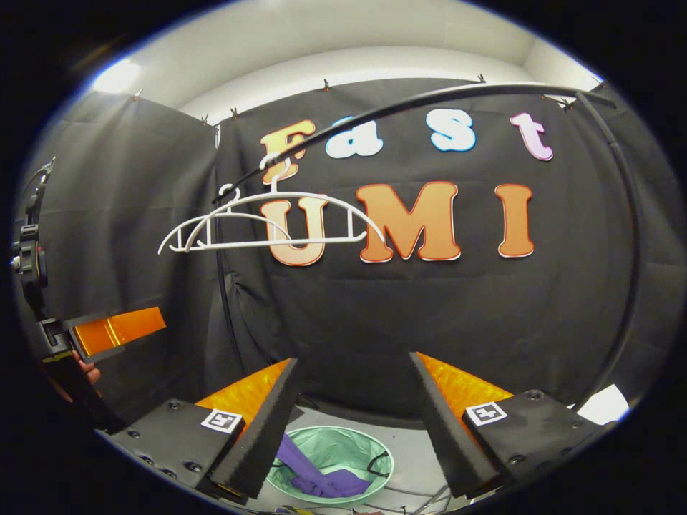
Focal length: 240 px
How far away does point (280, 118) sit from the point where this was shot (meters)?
0.944 meters

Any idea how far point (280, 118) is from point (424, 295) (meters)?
1.175 meters

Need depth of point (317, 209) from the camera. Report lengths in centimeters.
93.8 centimeters

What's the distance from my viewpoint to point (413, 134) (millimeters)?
772 millimeters

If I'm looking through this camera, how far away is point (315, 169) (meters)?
0.909 meters

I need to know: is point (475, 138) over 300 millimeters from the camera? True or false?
True

